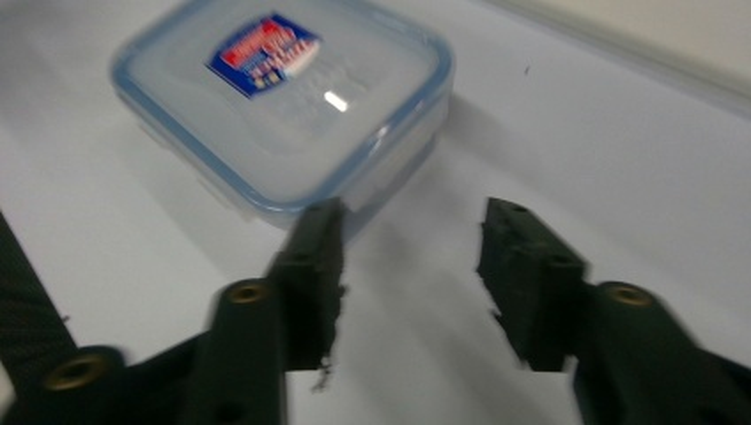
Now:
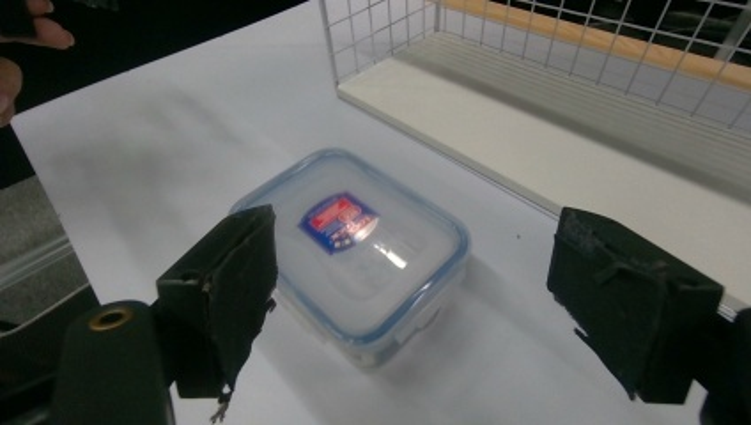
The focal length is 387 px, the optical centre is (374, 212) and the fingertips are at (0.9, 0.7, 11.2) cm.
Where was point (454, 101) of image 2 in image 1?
out of view
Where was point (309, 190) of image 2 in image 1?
[224, 17]
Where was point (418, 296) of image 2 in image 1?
[374, 144]
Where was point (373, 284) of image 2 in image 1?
[309, 132]
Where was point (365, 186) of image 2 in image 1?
[301, 2]
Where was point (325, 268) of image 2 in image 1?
[243, 117]
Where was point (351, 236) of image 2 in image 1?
[280, 70]
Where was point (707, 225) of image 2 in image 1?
out of view
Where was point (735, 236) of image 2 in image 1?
out of view
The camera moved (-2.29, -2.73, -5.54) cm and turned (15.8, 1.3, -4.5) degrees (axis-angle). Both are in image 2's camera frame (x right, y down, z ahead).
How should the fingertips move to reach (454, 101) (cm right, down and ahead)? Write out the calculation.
Match in image 1: out of view, so can't triangulate
Depth by eye ≈ 34.7 cm
Right of the camera = (x - centre x) · depth / focal length = (454 - 374) · 34.7 / 387 = 7.2 cm
Down from the camera = (y - centre y) · depth / focal length = (101 - 212) · 34.7 / 387 = -10.0 cm
From the fingertips = (right, down, depth) - fingertips = (7.2, -10.0, 34.7) - (0.9, 0.7, 11.2) = (6.3, -10.7, 23.5) cm
Between the fingers? no
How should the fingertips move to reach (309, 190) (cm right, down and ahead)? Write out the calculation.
Match in image 1: (224, 17)
Lens distortion: small
Corrected for the turn = (224, 17) rotated by (-15.8, -1.3, 4.5) degrees = (239, 126)
Parallax in x = 239 - 309 = -70 px
Pixels from centre = 239 - 374 = -135 px
Depth = (focal length · move right - pixels from centre · move ahead) / parallax = (387 · (-2.29) - (-135) · (-5.54)) / (-70) = (-886.23 - 747.9) / (-70) = -1634.13 / (-70) = 23.3 cm
Right of the camera = (x - centre x) · depth / focal length = (309 - 374) · 23.3 / 387 = -3.9 cm
Down from the camera = (y - centre y) · depth / focal length = (190 - 212) · 23.3 / 387 = -1.3 cm
From the fingertips = (right, down, depth) - fingertips = (-3.9, -1.3, 23.3) - (0.9, 0.7, 11.2) = (-4.8, -2.0, 12.1) cm
Between the fingers? no
